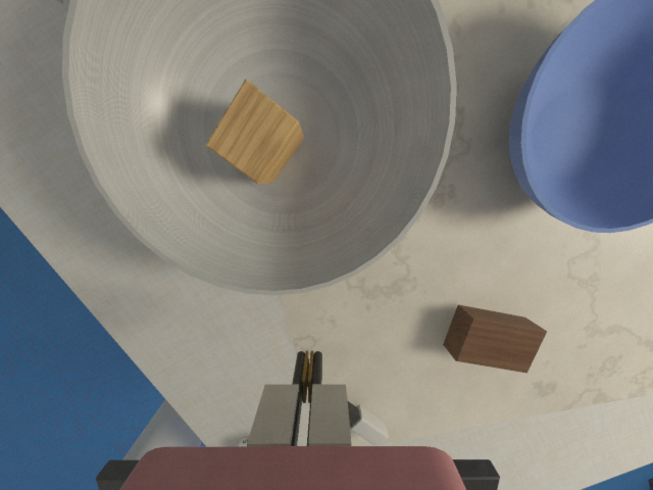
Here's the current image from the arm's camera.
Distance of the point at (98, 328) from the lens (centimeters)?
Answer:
approximately 102.3 centimeters
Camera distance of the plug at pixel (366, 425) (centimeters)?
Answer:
approximately 23.4 centimeters
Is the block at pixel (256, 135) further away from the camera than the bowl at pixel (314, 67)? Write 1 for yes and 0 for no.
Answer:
0
